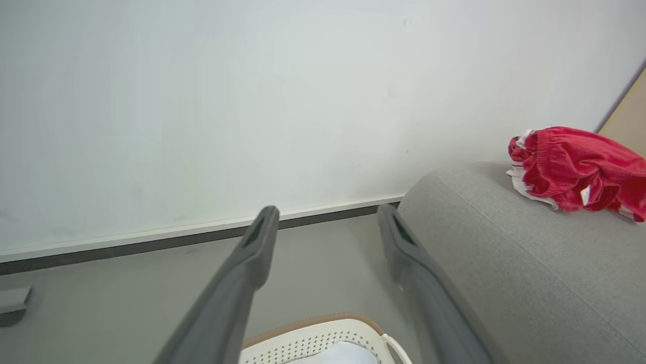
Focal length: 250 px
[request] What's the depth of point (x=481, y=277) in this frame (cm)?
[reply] About 43.6cm from the camera.
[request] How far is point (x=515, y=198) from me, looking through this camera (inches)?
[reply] That's 18.5in.
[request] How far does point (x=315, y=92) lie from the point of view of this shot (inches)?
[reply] It's roughly 22.8in from the lens.
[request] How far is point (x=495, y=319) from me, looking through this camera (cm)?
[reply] I'd estimate 41.3cm.
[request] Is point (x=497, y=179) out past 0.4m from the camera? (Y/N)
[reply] Y.
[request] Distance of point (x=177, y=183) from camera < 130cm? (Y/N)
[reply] Y.
